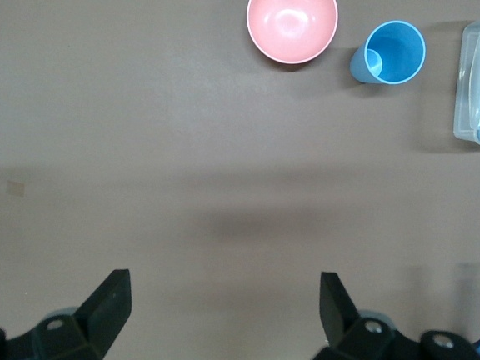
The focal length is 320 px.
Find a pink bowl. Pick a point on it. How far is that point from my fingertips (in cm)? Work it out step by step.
Where the fingertips would meet: pixel (228, 278), depth ≈ 16.4 cm
Pink bowl: pixel (292, 17), depth ≈ 51.0 cm
Ahead = object depth - fingertip depth = 51.0 - 16.4 = 34.6 cm
Right of the fingertips ≈ 7.8 cm
Down from the fingertips ≈ -28.9 cm
Straight-line distance = sqrt(ahead^2 + right^2 + down^2) = sqrt(34.6^2 + 7.8^2 + (-28.9)^2) = 45.8 cm
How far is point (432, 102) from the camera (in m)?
0.54
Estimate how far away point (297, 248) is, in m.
0.57
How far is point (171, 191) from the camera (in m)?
0.56
